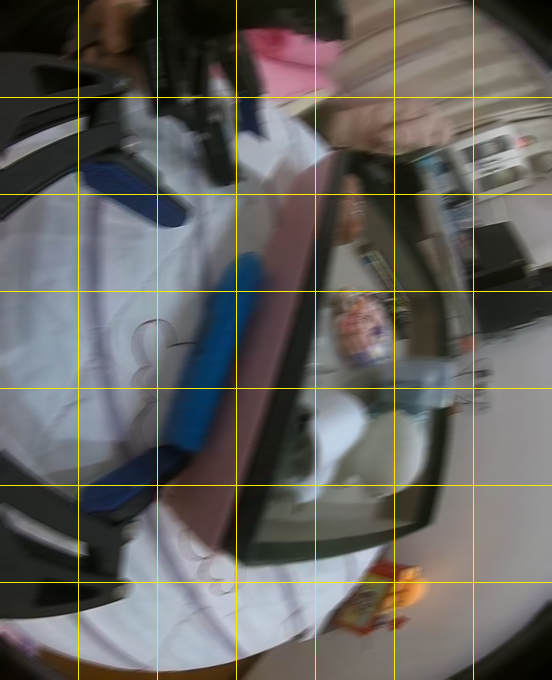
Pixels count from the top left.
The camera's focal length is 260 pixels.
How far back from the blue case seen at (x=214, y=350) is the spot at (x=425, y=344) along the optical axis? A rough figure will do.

165 mm

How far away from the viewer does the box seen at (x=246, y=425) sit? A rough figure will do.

86 mm

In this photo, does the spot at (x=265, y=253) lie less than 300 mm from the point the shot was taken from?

yes

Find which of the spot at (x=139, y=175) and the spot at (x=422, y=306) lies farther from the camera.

the spot at (x=422, y=306)

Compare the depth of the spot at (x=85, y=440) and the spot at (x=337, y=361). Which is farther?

the spot at (x=337, y=361)

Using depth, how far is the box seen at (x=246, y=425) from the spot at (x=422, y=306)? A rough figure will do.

315 mm

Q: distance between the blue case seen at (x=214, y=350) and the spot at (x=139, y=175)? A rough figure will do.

75 mm

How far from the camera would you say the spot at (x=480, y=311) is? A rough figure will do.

911 mm

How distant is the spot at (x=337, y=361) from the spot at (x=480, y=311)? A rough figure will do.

1235 mm

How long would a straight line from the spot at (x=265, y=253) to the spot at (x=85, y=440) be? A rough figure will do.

141 mm

